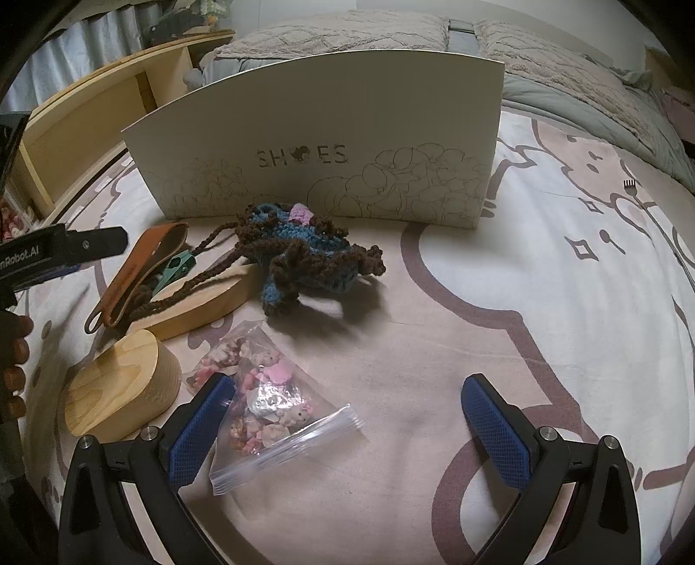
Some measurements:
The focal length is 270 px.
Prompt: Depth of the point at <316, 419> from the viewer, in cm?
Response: 9.4

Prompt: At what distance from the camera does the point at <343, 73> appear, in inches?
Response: 4.0

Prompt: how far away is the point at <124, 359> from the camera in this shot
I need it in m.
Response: 0.099

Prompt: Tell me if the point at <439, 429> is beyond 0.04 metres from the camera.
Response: yep

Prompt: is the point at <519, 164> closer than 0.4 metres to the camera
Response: yep

